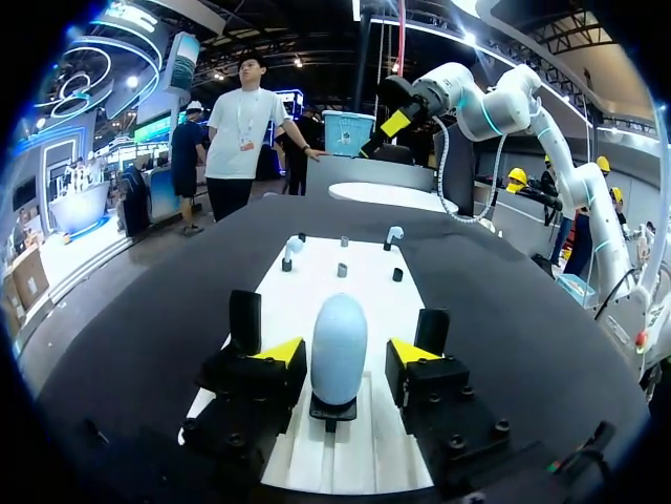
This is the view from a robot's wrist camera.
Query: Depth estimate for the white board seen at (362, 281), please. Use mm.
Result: 222 millimeters.
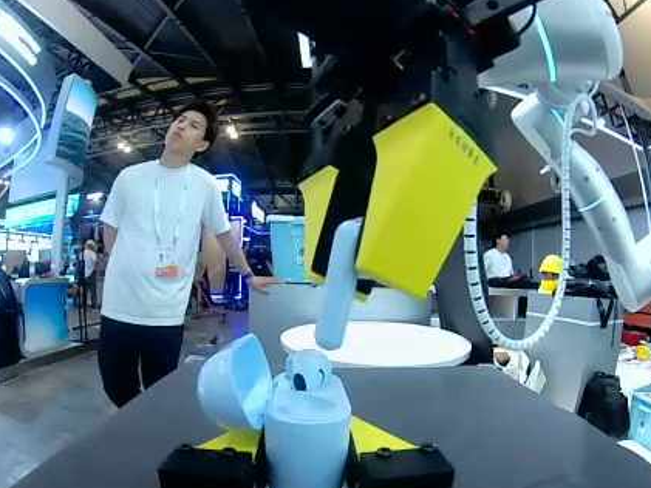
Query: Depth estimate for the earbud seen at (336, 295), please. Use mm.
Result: 74 millimeters.
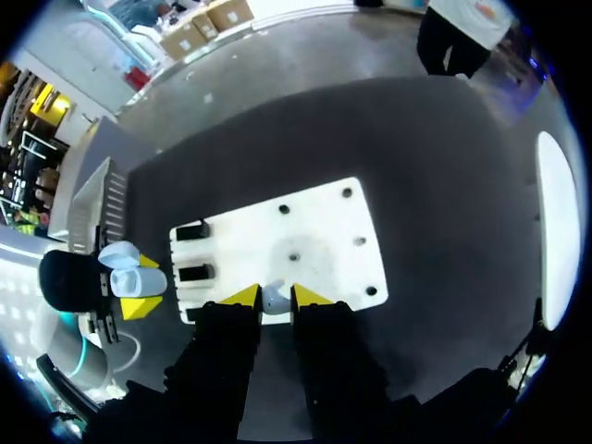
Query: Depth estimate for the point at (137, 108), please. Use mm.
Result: 2009 millimeters.
